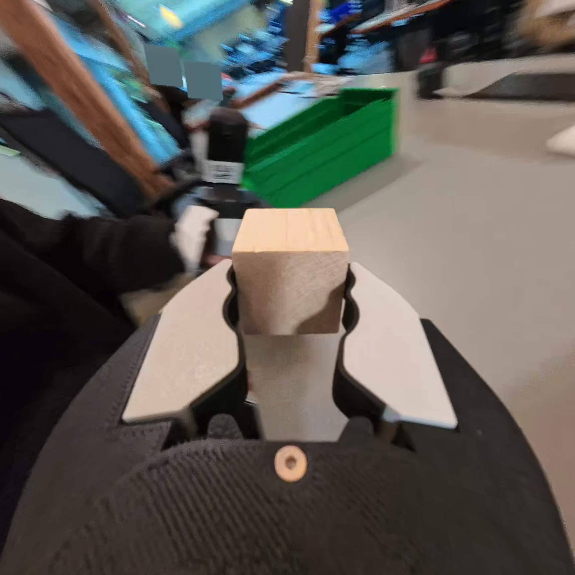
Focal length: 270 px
### Tell me the distance from the viewpoint to point column 538, row 54. Answer in cm. Leave out the unit.
149

### Tell me the distance from the viewpoint to point column 514, row 28. Answer in cm. Leave out the unit.
168

### Tell me the distance from the viewpoint to point column 554, row 397. Answer in cm. Leave out the unit.
18

### Tell me the distance from the viewpoint to point column 424, row 171. Answer in cm. Leave out the unit.
42

### Tell me the distance from the viewpoint to point column 352, row 363. Answer in cm. Leave out the unit.
8

### Tell me the distance from the viewpoint to point column 19, row 113. Answer in cm. Leave out the unit.
85

### How much is the distance from point column 352, row 363 to point column 190, row 265? Answer in cm. Leave out the unit.
18

